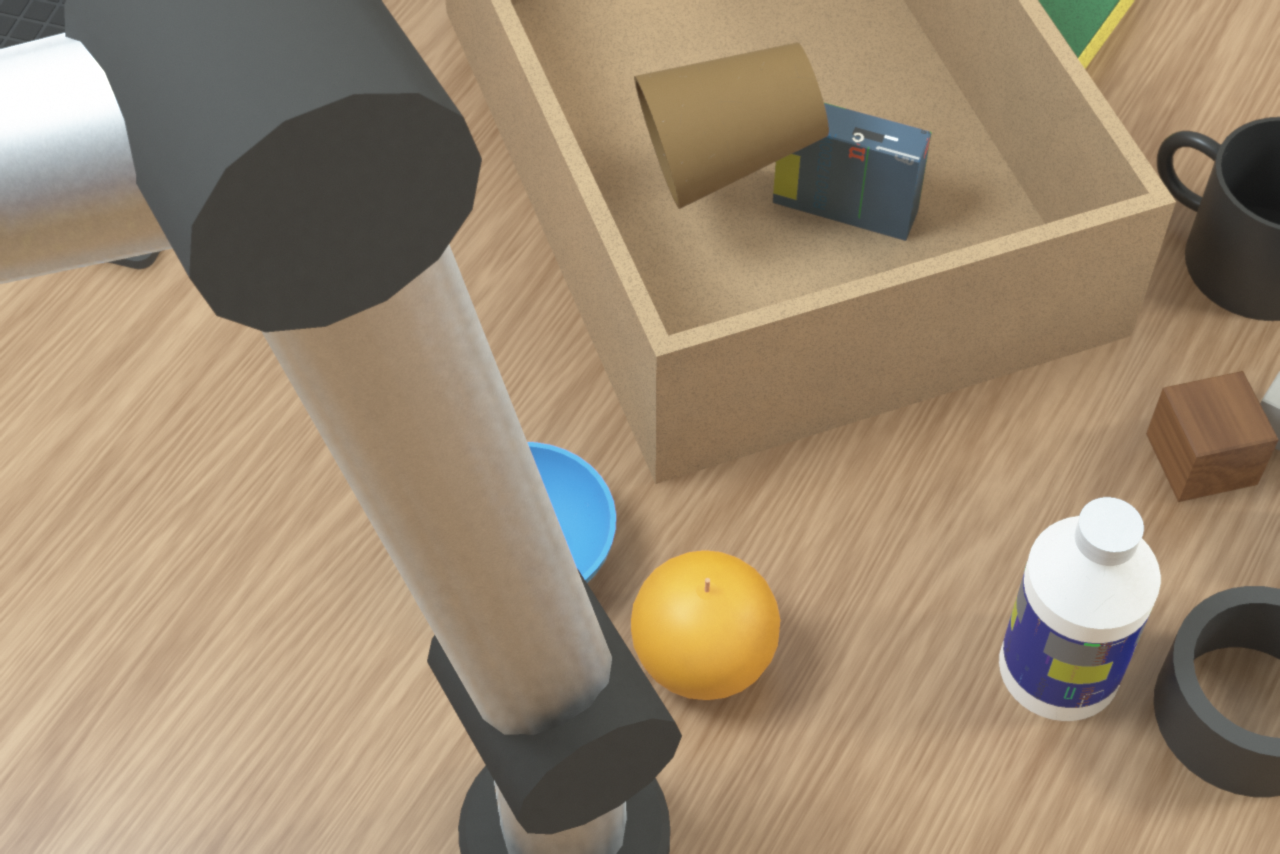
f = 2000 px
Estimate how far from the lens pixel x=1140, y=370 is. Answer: Around 1164 millimetres
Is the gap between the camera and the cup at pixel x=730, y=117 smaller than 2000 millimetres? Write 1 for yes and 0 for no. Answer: 1
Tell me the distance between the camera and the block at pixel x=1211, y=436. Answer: Around 1080 millimetres
